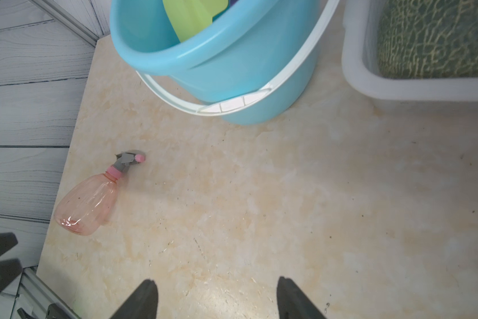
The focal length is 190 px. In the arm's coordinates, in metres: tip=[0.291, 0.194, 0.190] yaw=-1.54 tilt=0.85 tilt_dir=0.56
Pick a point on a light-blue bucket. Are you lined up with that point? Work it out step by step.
Light-blue bucket: pixel (245, 65)
Where the gripper would land, going straight down: (287, 246)
Gap right in the image ≈ 0.004 m
Gap up in the image ≈ 0.141 m
Image right, in the arm's axes = (cos(yaw), sin(yaw)) = (cos(-1.54), sin(-1.54)) = (0.031, -1.000)
Image up, in the arm's axes = (-sin(yaw), cos(yaw)) = (1.000, 0.031)
Move = gap right × image right + gap up × image up = 0.004 × (0.031, -1.000) + 0.141 × (1.000, 0.031) = (0.141, 0.000) m
Goal = tip + move = (0.291, 0.194) + (0.141, 0.000) = (0.432, 0.194) m
Length of the move = √(0.141² + 0.000²) = 0.141 m
Lined up (within 0.02 m)? 0.141 ≥ 0.02, so no
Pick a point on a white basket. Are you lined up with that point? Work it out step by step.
White basket: pixel (353, 55)
Where the gripper would land, going straight down: (287, 246)
Gap right in the image ≈ 0.079 m
Gap up in the image ≈ 0.145 m
Image right, in the arm's axes = (cos(yaw), sin(yaw)) = (cos(-1.54), sin(-1.54)) = (0.031, -1.000)
Image up, in the arm's axes = (-sin(yaw), cos(yaw)) = (1.000, 0.031)
Move = gap right × image right + gap up × image up = 0.079 × (0.031, -1.000) + 0.145 × (1.000, 0.031) = (0.147, -0.075) m
Goal = tip + move = (0.291, 0.194) + (0.147, -0.075) = (0.438, 0.119) m
Length of the move = √(0.147² + (-0.075)²) = 0.165 m
Lined up (within 0.02 m)? 0.165 ≥ 0.02, so no
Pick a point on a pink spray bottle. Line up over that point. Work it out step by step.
Pink spray bottle: pixel (81, 213)
Where the gripper would land, going straight down: (287, 246)
Gap right in the image ≈ -0.368 m
Gap up in the image ≈ 0.040 m
Image right, in the arm's axes = (cos(yaw), sin(yaw)) = (cos(-1.54), sin(-1.54)) = (0.031, -1.000)
Image up, in the arm's axes = (-sin(yaw), cos(yaw)) = (1.000, 0.031)
Move = gap right × image right + gap up × image up = -0.368 × (0.031, -1.000) + 0.040 × (1.000, 0.031) = (0.029, 0.369) m
Goal = tip + move = (0.291, 0.194) + (0.029, 0.369) = (0.320, 0.563) m
Length of the move = √(0.029² + 0.369²) = 0.370 m
Lined up to begin with (within 0.02 m)? 0.370 ≥ 0.02, so no
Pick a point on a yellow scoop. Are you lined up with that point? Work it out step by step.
Yellow scoop: pixel (191, 7)
Where the gripper would land, going straight down: (287, 246)
Gap right in the image ≈ -0.056 m
Gap up in the image ≈ 0.238 m
Image right, in the arm's axes = (cos(yaw), sin(yaw)) = (cos(-1.54), sin(-1.54)) = (0.031, -1.000)
Image up, in the arm's axes = (-sin(yaw), cos(yaw)) = (1.000, 0.031)
Move = gap right × image right + gap up × image up = -0.056 × (0.031, -1.000) + 0.238 × (1.000, 0.031) = (0.236, 0.063) m
Goal = tip + move = (0.291, 0.194) + (0.236, 0.063) = (0.527, 0.257) m
Length of the move = √(0.236² + 0.063²) = 0.244 m
Lined up (within 0.02 m)? 0.244 ≥ 0.02, so no
